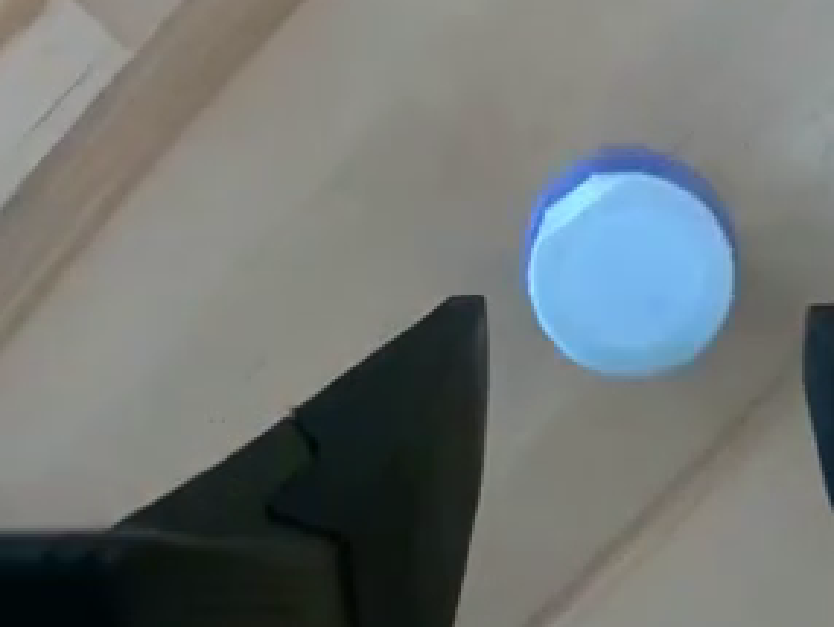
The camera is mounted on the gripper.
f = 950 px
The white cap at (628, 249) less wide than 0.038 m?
Yes.

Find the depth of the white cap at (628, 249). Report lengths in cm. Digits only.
12.4

